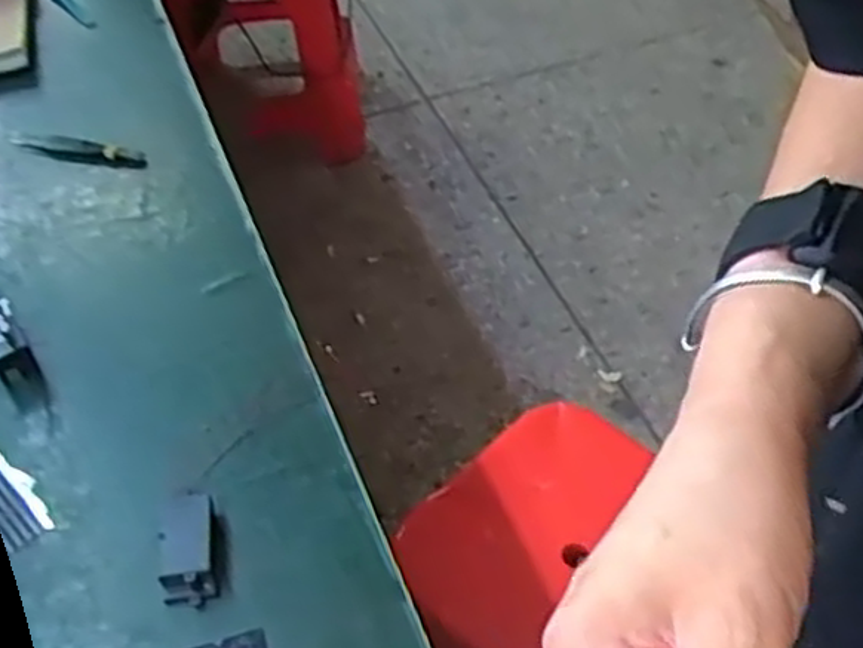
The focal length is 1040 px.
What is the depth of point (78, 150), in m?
0.849
